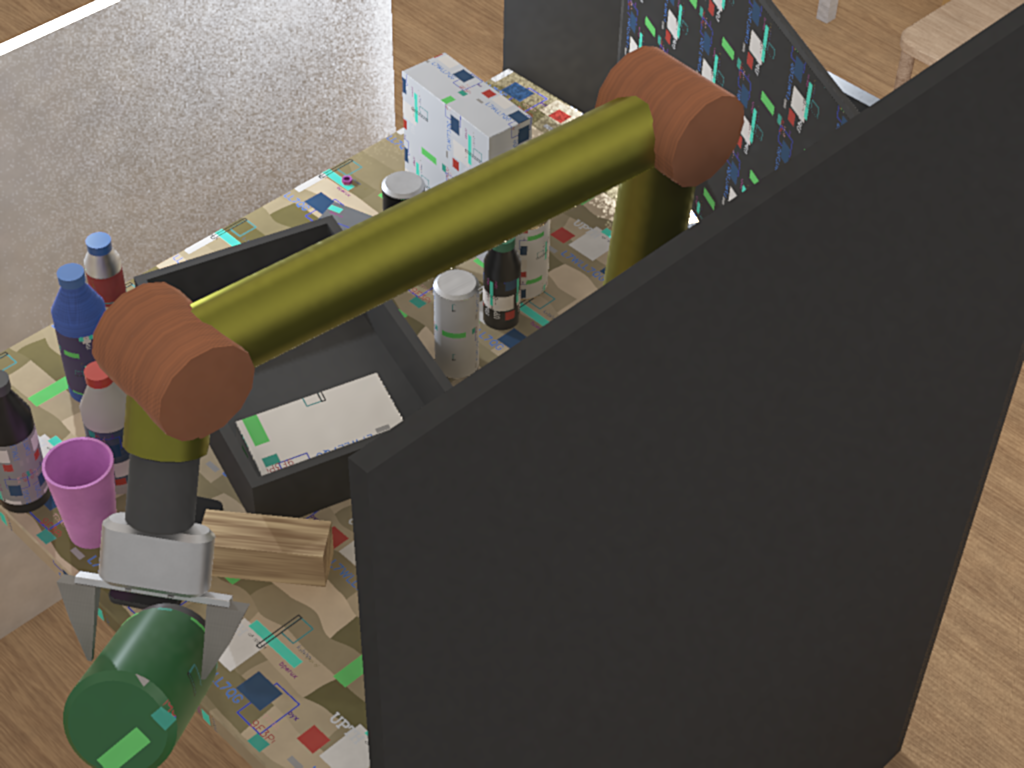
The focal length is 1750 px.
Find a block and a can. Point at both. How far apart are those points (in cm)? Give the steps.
Block: at (270, 548), depth ≈ 183.9 cm
Can: at (456, 323), depth ≈ 202.6 cm
Gap in the image plane ≈ 30.8 cm
Depth gap = 202.6 − 183.9 = 18.7 cm
Total distance = √(gap in the image plane² + depth gap²) = √(30.8² + 18.7²) = 36.0 cm
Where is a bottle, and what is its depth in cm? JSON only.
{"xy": [502, 286], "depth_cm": 210.5}
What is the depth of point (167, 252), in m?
2.650
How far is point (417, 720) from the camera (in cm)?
144.3
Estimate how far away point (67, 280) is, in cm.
193.7
